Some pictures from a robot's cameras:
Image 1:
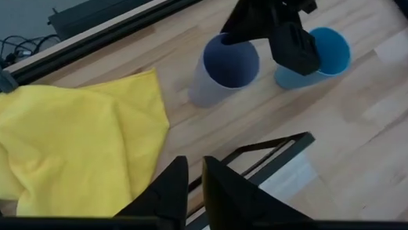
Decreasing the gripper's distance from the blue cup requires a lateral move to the right.
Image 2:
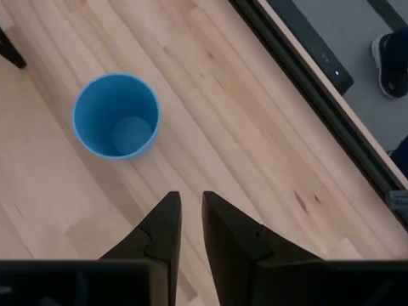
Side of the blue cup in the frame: left.
